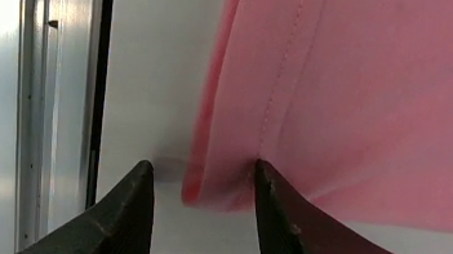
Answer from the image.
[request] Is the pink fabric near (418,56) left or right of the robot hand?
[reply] Right.
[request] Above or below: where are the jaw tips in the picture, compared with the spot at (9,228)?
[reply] Above.
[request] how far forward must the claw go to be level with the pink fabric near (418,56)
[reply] 2.6 cm.
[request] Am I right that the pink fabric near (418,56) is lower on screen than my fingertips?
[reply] No.
